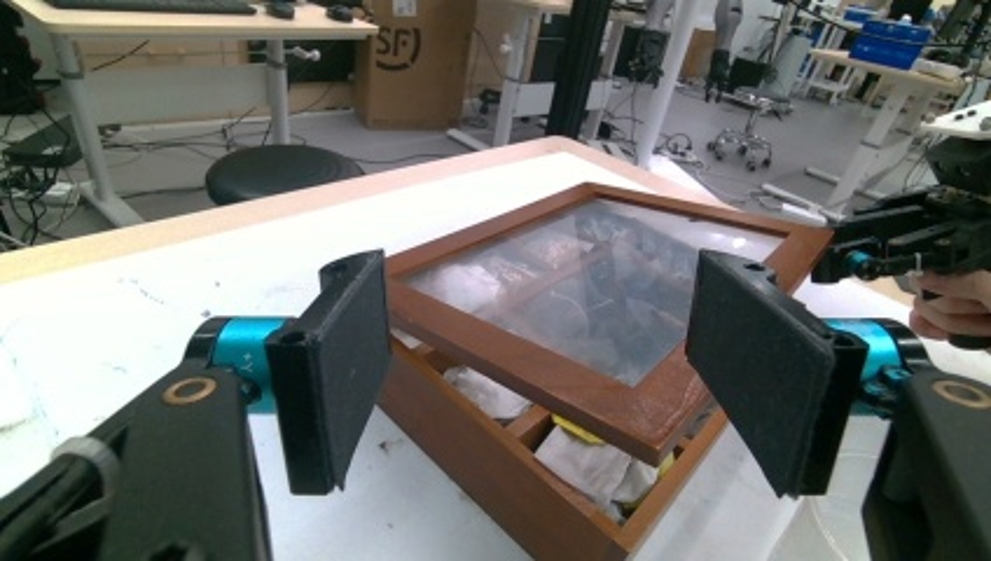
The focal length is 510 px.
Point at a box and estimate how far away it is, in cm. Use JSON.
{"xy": [410, 61], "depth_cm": 257.8}
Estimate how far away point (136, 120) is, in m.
1.539
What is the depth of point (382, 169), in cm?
229.9
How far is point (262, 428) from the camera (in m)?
0.261
